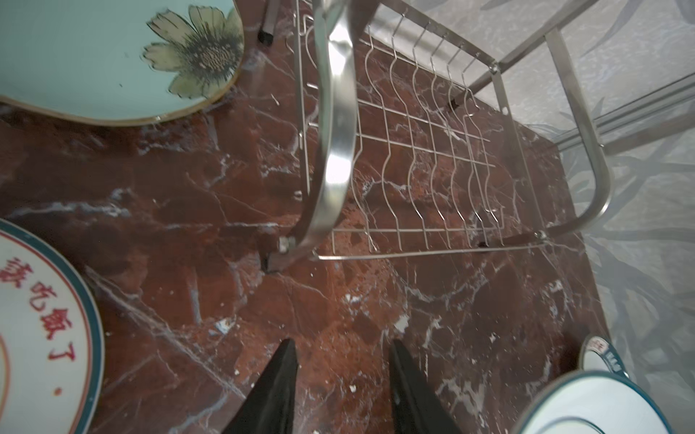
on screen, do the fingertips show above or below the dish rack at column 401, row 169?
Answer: below
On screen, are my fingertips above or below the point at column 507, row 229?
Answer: below
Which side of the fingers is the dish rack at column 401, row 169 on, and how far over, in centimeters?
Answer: 7.7 to the right
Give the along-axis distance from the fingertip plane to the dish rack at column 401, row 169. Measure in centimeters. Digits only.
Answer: 25.1
